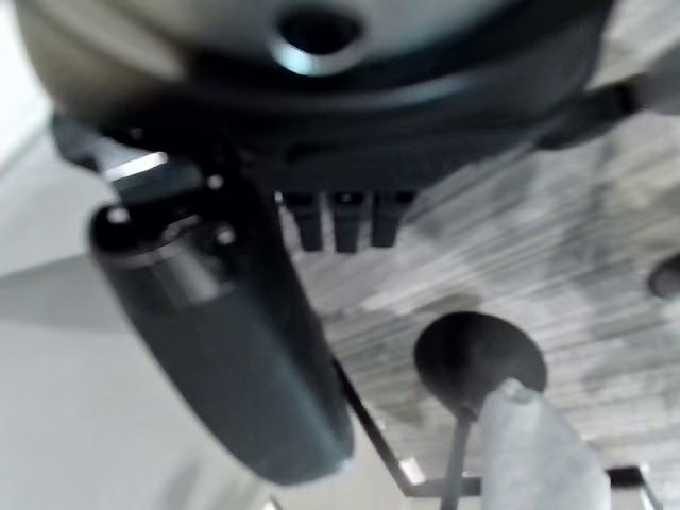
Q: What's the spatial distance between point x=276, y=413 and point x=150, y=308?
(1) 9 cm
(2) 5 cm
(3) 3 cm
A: 2
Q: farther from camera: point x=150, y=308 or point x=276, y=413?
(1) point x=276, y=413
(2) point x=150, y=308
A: 1
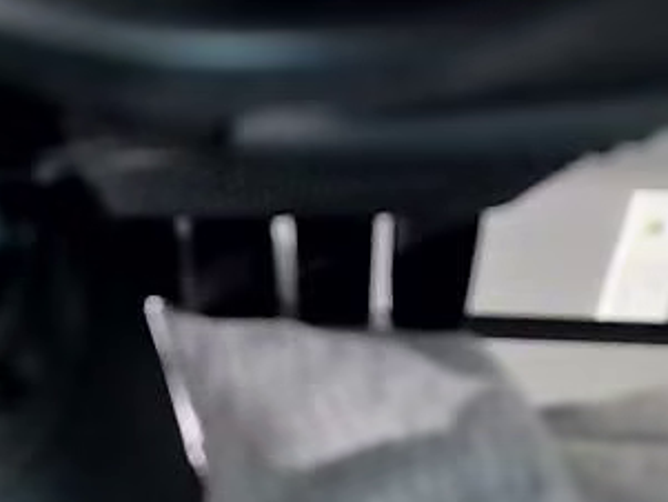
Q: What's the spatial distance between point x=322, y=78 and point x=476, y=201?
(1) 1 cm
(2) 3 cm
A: 2
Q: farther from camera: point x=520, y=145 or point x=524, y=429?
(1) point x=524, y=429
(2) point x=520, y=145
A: 1
